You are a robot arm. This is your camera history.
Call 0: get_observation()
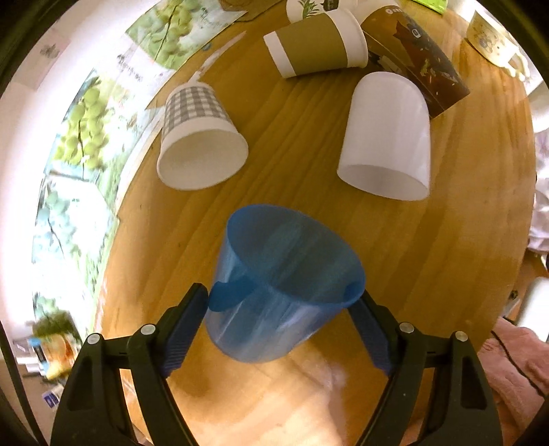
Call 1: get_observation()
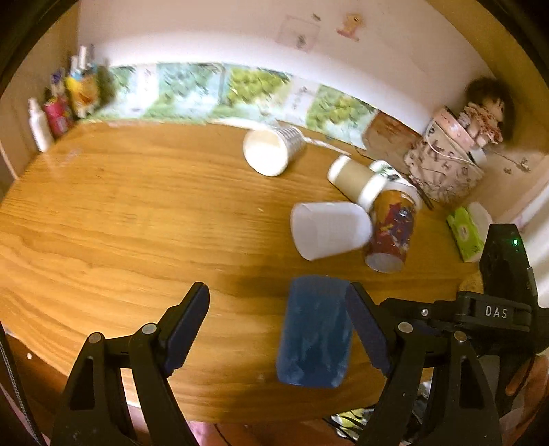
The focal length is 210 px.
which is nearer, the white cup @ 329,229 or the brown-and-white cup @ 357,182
white cup
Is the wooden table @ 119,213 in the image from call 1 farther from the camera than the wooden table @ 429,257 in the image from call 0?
yes
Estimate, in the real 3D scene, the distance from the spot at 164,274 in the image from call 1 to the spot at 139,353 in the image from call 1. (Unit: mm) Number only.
162
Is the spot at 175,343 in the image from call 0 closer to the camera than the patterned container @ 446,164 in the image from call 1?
yes
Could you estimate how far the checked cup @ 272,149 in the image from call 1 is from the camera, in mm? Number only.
286
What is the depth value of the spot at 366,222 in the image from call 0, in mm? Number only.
157
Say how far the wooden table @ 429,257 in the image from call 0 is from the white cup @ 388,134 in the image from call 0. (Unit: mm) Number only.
110
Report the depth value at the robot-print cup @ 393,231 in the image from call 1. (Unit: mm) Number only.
242
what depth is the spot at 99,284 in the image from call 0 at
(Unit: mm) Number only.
225
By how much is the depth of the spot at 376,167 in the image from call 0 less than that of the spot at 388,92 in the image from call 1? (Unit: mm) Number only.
257
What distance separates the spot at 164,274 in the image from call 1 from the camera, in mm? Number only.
201
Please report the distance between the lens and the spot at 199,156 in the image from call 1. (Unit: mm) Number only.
305
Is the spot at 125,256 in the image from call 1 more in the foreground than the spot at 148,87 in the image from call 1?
yes
